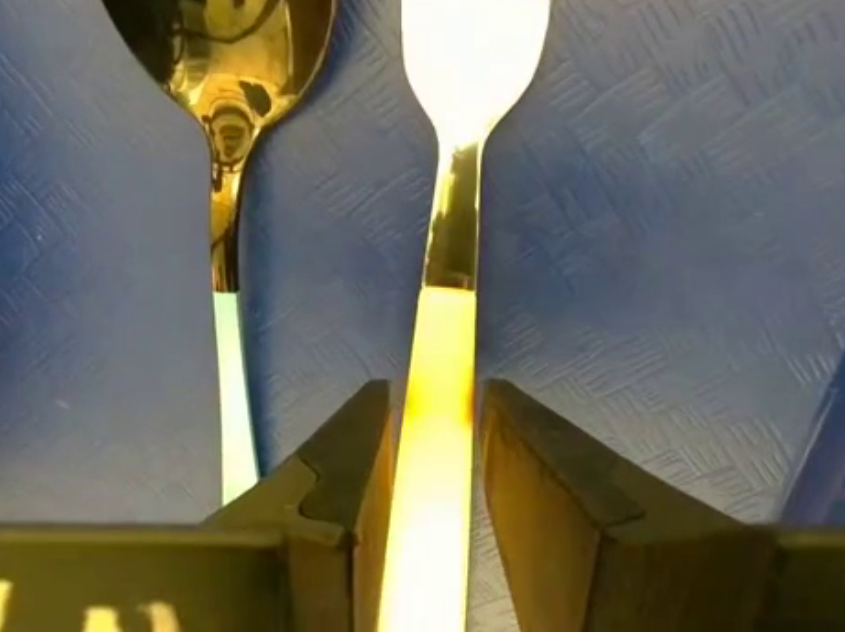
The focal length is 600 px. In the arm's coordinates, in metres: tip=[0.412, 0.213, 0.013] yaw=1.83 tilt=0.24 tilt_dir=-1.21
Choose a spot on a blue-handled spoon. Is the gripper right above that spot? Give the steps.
Blue-handled spoon: at (222, 83)
Where the gripper would land: (440, 380)
Offset right in the picture ≈ -0.040 m
Offset up in the picture ≈ 0.055 m
Picture right, in the arm's axes = (cos(yaw), sin(yaw)) = (cos(1.83), sin(1.83)) = (-0.256, 0.967)
Picture up, in the arm's axes = (-sin(yaw), cos(yaw)) = (-0.967, -0.256)
Move = offset right * picture right + offset up * picture up = -0.040 * (-0.256, 0.967) + 0.055 * (-0.967, -0.256) = (-0.043, -0.053) m
New position = tip + move = (0.412, 0.213) + (-0.043, -0.053) = (0.369, 0.160) m
Length of the move = sqrt((-0.043)^2 + (-0.053)^2) = 0.068 m
Lined up (within 0.02 m)? 0.068 >= 0.02, so no
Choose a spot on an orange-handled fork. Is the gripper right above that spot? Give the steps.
Orange-handled fork: at (468, 48)
Where the gripper would land: (440, 380)
Offset right in the picture ≈ 0.002 m
Offset up in the picture ≈ 0.061 m
Picture right, in the arm's axes = (cos(yaw), sin(yaw)) = (cos(1.83), sin(1.83)) = (-0.256, 0.967)
Picture up, in the arm's axes = (-sin(yaw), cos(yaw)) = (-0.967, -0.256)
Move = offset right * picture right + offset up * picture up = 0.002 * (-0.256, 0.967) + 0.061 * (-0.967, -0.256) = (-0.059, -0.014) m
New position = tip + move = (0.412, 0.213) + (-0.059, -0.014) = (0.353, 0.199) m
Length of the move = sqrt((-0.059)^2 + (-0.014)^2) = 0.061 m
Lined up (within 0.02 m)? 0.061 >= 0.02, so no
